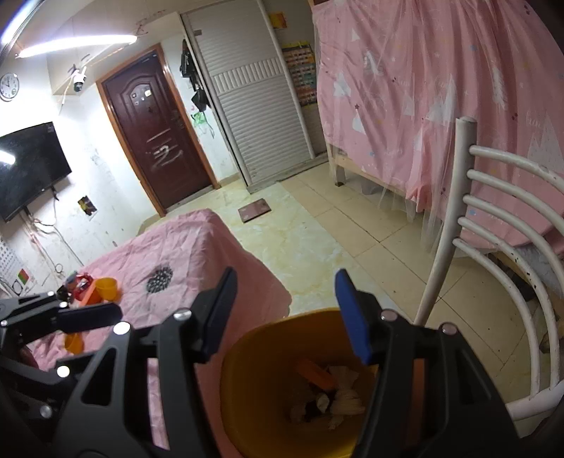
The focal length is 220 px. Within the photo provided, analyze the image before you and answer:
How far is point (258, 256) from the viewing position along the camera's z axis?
4.570ft

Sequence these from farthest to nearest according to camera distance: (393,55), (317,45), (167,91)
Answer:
(167,91) → (317,45) → (393,55)

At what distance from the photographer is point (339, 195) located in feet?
5.505

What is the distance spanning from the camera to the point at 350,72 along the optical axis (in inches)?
40.50

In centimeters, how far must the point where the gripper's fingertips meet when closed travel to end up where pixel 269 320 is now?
30.1

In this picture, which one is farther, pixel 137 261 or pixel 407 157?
pixel 407 157

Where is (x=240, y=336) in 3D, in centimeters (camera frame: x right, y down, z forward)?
(-6.7, 16.6, 28.0)

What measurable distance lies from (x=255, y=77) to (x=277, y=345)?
2.034 metres

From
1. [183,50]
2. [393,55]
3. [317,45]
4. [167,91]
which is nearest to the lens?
[393,55]

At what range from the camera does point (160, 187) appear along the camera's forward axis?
2399 mm

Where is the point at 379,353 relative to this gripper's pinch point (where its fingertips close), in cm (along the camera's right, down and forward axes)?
(3.3, 1.1, -6.7)

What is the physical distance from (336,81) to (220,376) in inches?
60.24

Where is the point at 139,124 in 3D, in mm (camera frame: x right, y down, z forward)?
(-1758, -1175, 1980)

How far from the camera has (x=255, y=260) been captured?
40.8 cm

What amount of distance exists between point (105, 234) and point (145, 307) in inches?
80.72

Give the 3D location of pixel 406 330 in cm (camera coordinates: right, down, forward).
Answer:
(4.6, 4.1, 6.5)

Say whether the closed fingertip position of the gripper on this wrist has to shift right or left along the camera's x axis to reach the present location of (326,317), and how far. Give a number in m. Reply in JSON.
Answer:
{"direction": "right", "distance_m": 0.056}

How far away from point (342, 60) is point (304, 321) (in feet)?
4.649

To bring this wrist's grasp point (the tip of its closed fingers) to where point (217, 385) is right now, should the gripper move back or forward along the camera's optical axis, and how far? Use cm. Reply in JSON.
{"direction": "forward", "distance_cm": 3.8}

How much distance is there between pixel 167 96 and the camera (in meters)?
1.984

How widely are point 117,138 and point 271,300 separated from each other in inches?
105.79

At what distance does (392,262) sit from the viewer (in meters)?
1.030

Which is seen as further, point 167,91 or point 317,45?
point 167,91

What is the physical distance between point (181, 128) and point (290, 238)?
77.01 inches

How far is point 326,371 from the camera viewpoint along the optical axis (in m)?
0.346

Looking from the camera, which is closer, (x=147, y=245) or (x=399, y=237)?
(x=147, y=245)

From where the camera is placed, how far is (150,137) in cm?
210.8
